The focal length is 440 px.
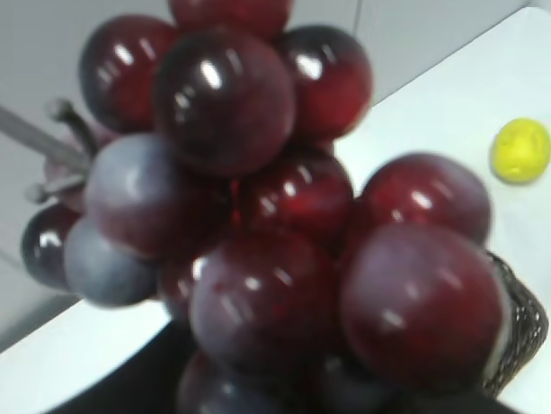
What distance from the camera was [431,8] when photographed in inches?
22.66

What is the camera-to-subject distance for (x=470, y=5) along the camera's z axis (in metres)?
0.62

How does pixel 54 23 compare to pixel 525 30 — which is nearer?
pixel 54 23

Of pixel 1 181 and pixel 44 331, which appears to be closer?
pixel 1 181

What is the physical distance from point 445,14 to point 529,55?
16.3cm

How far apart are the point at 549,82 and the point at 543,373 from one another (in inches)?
16.10

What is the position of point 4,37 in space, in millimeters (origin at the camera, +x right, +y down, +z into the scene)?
(-187, -117, 301)

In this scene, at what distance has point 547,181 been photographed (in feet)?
1.84

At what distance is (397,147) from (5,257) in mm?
487

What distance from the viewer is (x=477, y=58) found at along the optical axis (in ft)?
2.18

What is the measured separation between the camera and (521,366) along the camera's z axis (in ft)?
1.48

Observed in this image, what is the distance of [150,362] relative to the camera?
0.08 metres

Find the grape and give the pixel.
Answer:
(262, 237)

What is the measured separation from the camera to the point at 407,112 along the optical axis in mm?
623

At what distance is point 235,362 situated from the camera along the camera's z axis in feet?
0.24

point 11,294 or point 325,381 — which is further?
point 11,294

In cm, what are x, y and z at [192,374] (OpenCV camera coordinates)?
(-1.4, 2.8, 7.6)

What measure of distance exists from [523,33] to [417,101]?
222 millimetres
